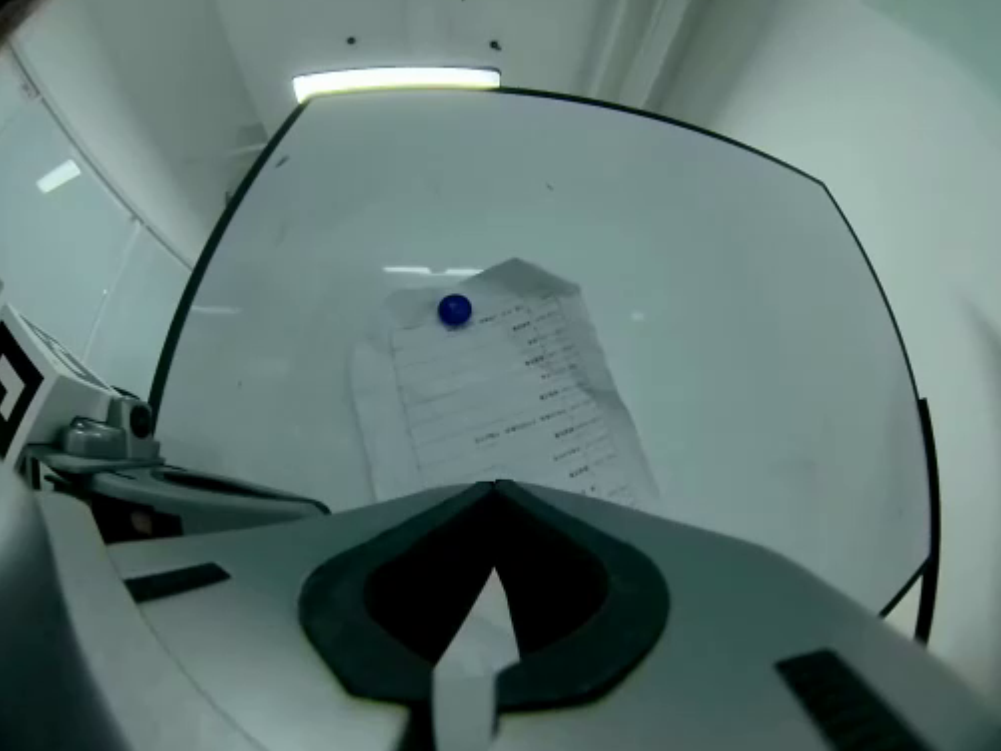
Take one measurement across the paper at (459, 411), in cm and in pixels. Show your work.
True size ≈ 20.8 cm
Endpoints: (364, 433), (609, 377)
Size in the image = √((609 - 364)² + (433 - 377)²) = 251 px
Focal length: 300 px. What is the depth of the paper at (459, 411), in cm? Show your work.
Distance = focal length × true size / size in the image = 300 × 20.8 / 251 = 24.9 cm
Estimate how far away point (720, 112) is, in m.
1.34
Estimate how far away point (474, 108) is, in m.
0.42
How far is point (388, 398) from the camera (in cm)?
23.4
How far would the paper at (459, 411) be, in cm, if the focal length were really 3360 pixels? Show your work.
Distance = focal length × true size / size in the image = 3360 × 20.8 / 251 = 278.4 cm
